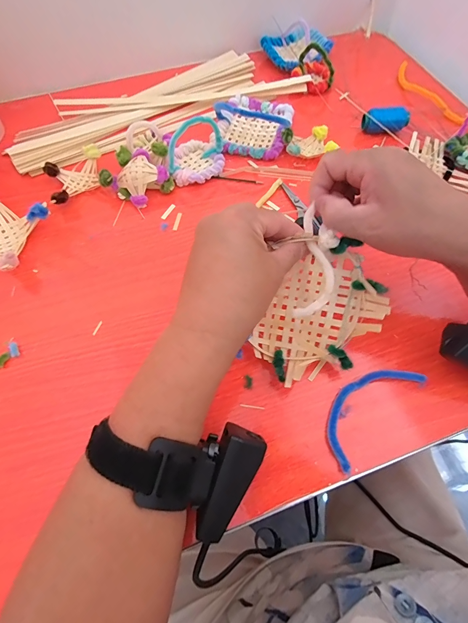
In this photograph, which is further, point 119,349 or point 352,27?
point 352,27

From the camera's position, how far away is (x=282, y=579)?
33.9 centimetres

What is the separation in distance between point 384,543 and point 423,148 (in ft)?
1.616

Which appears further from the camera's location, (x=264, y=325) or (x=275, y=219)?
(x=264, y=325)

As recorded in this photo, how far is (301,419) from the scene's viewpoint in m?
0.264

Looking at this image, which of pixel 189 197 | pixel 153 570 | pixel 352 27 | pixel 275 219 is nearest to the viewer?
pixel 153 570

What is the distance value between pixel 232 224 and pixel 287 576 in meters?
0.370

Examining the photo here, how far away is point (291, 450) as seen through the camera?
25.4 centimetres

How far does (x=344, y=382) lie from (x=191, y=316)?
15.8 cm

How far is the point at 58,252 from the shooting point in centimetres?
34.2

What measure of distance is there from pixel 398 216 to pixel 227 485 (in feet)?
0.689

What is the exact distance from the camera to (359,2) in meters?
0.522

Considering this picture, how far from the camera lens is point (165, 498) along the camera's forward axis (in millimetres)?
175

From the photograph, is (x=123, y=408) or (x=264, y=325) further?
(x=264, y=325)

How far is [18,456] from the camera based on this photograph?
0.254 meters

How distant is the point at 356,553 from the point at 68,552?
33.1cm

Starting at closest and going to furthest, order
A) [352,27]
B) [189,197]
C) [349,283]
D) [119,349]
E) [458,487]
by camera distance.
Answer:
[349,283] → [119,349] → [189,197] → [352,27] → [458,487]

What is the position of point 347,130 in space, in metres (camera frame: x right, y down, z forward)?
(0.154, -0.248, 0.436)

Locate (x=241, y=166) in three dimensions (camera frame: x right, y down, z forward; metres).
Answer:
(0.010, -0.180, 0.395)

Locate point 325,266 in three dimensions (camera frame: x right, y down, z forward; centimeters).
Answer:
(7.2, -3.5, 24.9)

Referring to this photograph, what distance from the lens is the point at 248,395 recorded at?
27.3cm

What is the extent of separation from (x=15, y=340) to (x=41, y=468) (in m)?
0.118

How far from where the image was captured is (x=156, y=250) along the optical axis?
1.119 ft
